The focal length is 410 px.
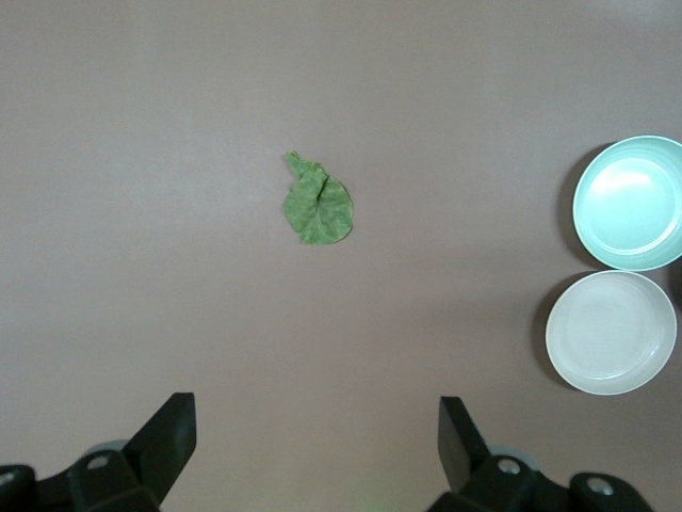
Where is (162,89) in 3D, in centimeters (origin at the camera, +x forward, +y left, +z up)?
(62.2, 27.6, 26.0)

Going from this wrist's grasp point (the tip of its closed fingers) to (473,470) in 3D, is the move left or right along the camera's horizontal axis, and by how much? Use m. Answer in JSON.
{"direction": "right", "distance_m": 0.046}

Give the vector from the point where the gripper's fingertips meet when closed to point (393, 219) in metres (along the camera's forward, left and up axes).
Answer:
(0.474, -0.086, 0.126)

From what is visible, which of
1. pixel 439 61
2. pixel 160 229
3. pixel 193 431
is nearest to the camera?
pixel 193 431

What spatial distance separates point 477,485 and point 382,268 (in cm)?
55.2

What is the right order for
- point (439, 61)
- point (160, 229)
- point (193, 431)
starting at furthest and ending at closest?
point (160, 229) → point (439, 61) → point (193, 431)

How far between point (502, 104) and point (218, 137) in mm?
430

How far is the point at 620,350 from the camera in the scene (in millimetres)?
648

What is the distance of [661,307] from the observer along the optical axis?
2.063 feet

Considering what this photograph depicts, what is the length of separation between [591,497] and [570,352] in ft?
2.109

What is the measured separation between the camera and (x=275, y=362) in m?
0.671

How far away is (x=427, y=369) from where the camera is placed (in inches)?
26.25

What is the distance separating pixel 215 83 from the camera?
0.619 meters

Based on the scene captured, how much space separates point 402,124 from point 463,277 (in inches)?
9.98

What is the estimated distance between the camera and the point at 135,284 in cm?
66.0

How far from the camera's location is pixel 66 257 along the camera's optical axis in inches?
25.86

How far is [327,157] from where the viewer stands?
0.629 metres

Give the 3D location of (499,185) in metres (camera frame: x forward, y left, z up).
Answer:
(0.628, -0.236, 0.115)

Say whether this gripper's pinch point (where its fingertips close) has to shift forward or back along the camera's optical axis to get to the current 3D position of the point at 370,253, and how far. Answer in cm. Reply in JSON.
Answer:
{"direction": "forward", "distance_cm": 48.1}

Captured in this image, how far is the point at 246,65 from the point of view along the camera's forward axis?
2.019 feet

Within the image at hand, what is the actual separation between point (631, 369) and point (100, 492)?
30.13 inches

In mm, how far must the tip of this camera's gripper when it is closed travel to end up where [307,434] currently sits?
570

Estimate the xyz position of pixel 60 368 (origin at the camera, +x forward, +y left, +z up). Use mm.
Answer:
(680, 472, -179)

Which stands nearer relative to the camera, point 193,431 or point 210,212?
point 193,431

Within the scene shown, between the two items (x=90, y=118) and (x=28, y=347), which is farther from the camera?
(x=28, y=347)

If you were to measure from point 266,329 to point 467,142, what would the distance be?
42.5 cm

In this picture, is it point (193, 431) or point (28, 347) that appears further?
point (28, 347)
